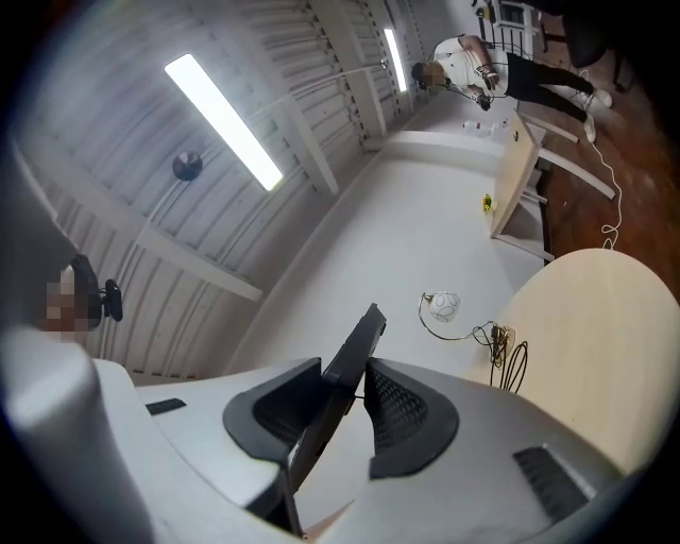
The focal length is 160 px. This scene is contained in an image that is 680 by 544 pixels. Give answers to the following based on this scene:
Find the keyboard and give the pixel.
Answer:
(350,367)

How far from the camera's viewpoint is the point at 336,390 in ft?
0.242
